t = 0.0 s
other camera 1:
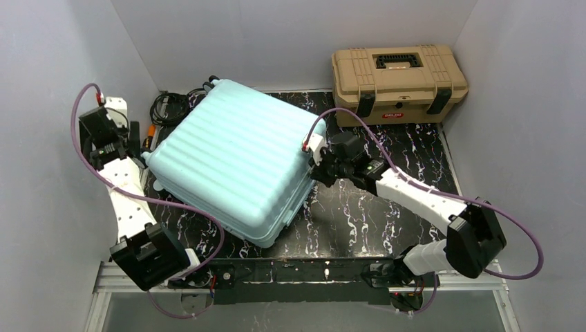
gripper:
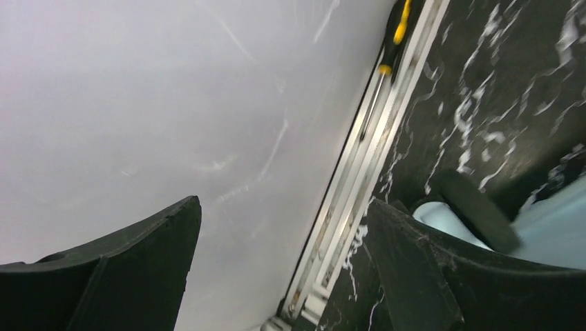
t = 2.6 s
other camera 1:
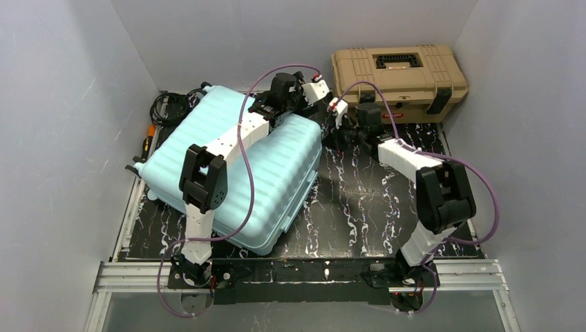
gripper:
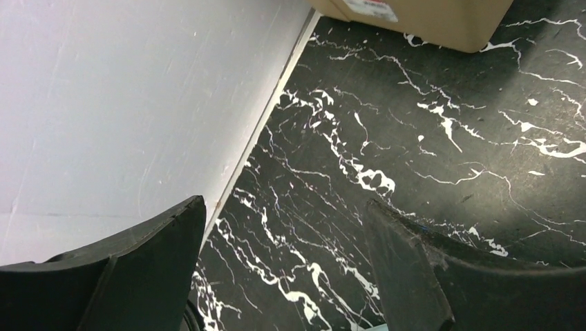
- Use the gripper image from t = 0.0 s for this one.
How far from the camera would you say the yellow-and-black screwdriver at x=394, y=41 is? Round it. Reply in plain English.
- The camera is 39 centimeters from the yellow-and-black screwdriver at x=394, y=41.
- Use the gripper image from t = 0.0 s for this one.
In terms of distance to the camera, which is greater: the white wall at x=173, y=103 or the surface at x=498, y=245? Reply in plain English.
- That's the surface at x=498, y=245.
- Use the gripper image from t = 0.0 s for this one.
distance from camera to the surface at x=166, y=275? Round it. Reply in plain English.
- 11 centimeters.
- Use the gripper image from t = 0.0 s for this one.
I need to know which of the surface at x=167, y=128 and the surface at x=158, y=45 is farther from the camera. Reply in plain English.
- The surface at x=167, y=128, I'd say.
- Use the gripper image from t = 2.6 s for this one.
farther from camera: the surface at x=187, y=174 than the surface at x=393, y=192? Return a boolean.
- True
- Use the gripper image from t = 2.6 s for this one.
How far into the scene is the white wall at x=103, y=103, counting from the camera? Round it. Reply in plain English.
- Looks like 31 centimeters.
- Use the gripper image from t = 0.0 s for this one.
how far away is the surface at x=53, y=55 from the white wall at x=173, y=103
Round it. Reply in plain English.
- Estimated: 6 centimeters.
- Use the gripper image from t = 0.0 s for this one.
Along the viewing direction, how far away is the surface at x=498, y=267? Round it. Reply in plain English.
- About 6 centimeters.
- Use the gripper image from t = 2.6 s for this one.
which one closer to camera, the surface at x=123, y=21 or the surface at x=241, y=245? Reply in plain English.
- Looks like the surface at x=123, y=21.
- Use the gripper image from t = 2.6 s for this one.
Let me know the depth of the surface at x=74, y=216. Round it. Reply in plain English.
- Estimated at 35 centimeters.
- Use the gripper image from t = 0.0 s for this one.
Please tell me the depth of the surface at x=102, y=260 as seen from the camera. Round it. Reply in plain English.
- It's 7 centimeters away.
